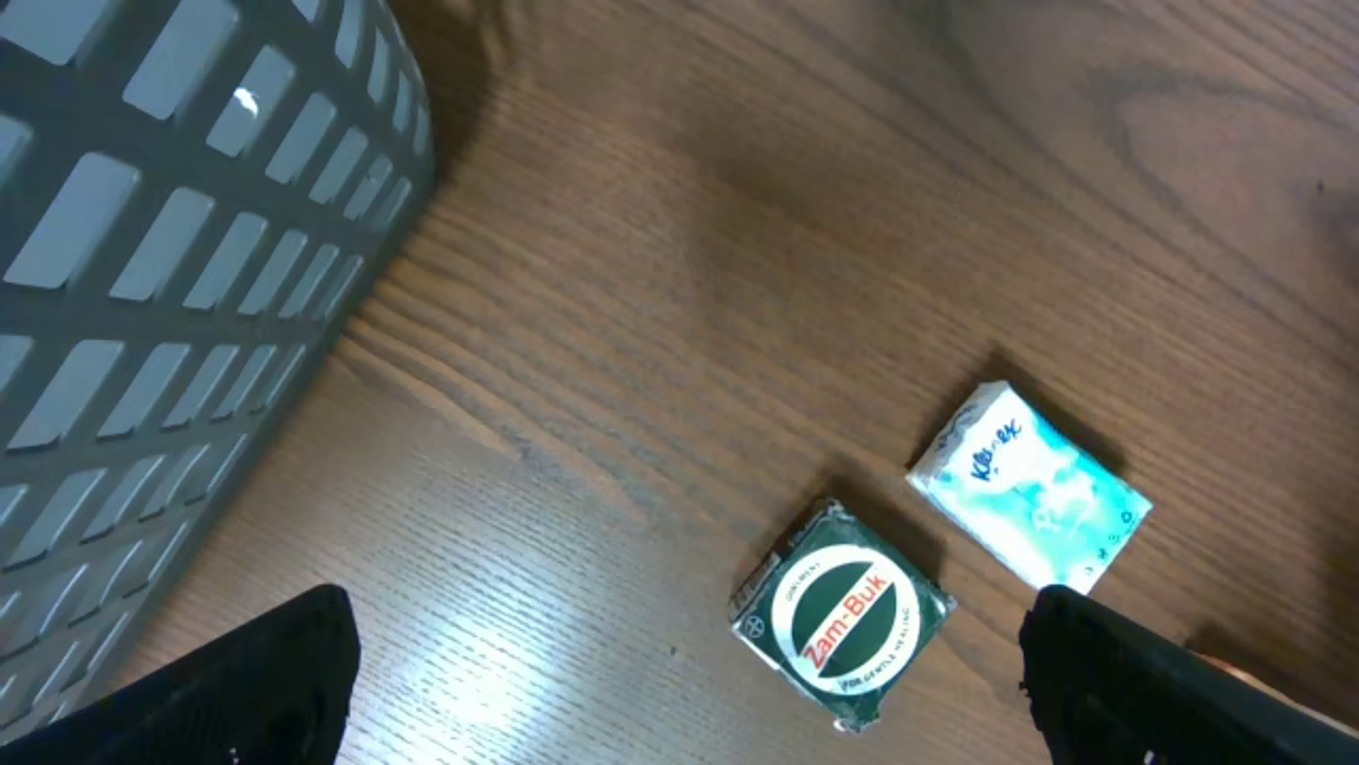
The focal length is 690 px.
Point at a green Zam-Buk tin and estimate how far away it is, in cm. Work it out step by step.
Pixel: (837, 608)
Edges: (770, 552), (904, 670)
Size in pixels = √((904 − 770)² + (670 − 552)²) = 179 px
Physical size ≈ 6.6 cm
Distance from the camera = focal length × physical size ÷ size in pixels = 690 × 6.6 ÷ 179 = 25.4 cm
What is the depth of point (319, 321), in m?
0.255
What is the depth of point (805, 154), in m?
0.291
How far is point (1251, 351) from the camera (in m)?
0.293
